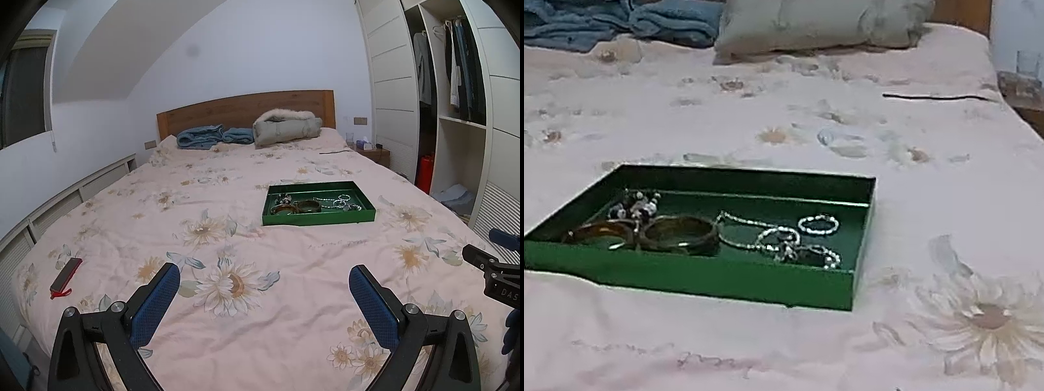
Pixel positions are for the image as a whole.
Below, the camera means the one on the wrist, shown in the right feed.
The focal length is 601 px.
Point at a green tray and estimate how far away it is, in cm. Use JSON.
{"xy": [684, 279], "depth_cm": 47.1}
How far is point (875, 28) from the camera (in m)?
1.389
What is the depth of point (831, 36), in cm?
140.3
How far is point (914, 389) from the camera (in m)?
0.371
